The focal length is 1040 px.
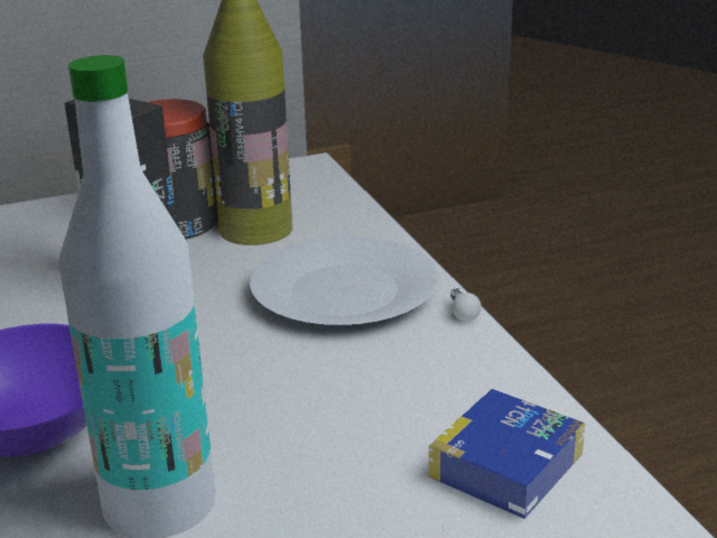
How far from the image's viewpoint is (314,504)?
68.9cm

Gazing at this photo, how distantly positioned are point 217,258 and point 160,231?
428 mm

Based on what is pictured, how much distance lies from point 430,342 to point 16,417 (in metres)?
0.335

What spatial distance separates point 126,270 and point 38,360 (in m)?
0.276

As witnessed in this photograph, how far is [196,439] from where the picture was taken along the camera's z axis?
0.652 metres

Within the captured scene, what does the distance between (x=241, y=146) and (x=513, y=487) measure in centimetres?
46.6

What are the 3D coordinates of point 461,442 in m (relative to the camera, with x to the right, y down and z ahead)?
(0.069, 0.117, 0.700)

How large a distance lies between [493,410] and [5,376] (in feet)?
1.244

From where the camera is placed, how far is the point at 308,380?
0.822m

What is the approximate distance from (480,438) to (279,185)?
1.347 ft

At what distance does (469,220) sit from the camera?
9.573 ft

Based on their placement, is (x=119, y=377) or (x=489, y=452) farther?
(x=489, y=452)

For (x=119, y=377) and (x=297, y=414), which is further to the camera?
(x=297, y=414)

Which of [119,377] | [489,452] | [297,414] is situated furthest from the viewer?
[297,414]

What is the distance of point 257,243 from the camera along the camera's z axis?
1.040m

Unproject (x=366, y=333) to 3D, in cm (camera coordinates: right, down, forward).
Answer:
(0.7, 5.5, 88.4)

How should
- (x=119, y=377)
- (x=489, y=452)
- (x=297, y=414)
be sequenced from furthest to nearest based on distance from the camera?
1. (x=297, y=414)
2. (x=489, y=452)
3. (x=119, y=377)

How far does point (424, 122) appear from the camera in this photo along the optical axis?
2851mm

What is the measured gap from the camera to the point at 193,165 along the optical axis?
1.023 meters

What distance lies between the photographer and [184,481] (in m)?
0.653

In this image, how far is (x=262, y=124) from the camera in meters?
0.987

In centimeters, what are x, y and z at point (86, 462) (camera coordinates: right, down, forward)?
(-19.3, 13.8, 73.5)
